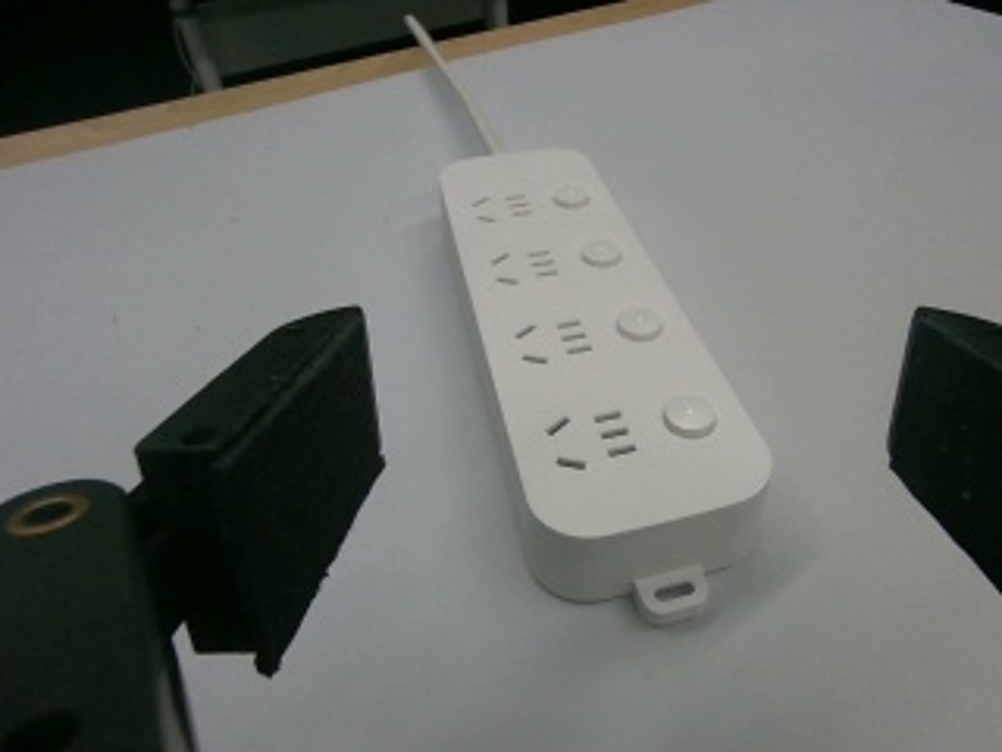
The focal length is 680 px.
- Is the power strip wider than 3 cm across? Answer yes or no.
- yes
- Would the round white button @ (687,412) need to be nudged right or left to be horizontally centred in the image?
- left
